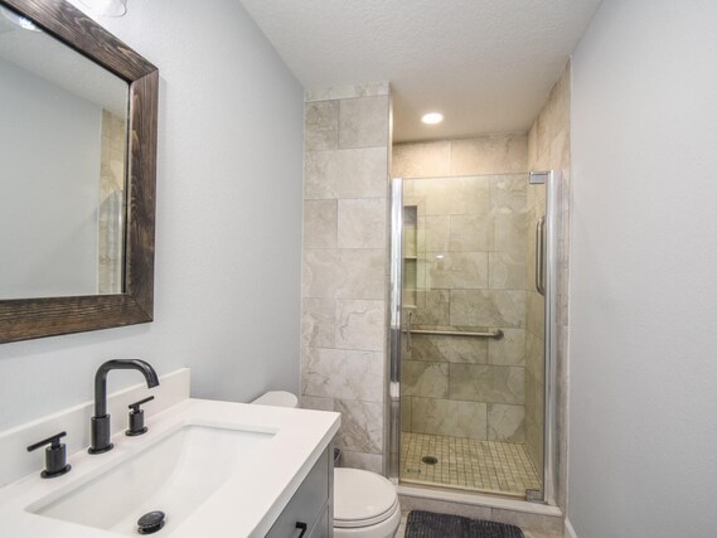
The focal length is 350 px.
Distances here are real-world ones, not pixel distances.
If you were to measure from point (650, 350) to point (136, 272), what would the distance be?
153 centimetres

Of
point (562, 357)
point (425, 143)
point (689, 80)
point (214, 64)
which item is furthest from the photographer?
point (425, 143)

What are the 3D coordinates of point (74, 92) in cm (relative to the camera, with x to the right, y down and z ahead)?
(-68, -43, 86)

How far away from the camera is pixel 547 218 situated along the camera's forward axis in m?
1.96

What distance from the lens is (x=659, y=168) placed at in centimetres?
103

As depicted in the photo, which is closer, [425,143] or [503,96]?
[503,96]

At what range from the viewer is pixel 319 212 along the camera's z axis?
2156 millimetres

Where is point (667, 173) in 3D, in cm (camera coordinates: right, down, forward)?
(88, -27, 99)

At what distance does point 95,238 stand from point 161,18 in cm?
73

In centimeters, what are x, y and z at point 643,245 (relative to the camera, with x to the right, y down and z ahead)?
(91, -8, 111)

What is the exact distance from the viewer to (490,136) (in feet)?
9.43

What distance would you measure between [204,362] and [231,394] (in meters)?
0.24

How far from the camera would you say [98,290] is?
2.97 feet

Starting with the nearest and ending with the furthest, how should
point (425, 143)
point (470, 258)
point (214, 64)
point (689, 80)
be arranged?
point (689, 80), point (214, 64), point (470, 258), point (425, 143)

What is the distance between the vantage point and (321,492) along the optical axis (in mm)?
948

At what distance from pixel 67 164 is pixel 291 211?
1.22 m

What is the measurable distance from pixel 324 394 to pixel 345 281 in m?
0.69

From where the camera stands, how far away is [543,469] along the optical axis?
1.97 m

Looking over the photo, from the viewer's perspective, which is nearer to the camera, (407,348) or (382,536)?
(382,536)

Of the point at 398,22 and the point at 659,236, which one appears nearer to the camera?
the point at 659,236

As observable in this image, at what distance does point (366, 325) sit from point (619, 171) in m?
1.39

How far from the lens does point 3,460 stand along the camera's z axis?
2.29ft

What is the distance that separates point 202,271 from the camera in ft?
4.22
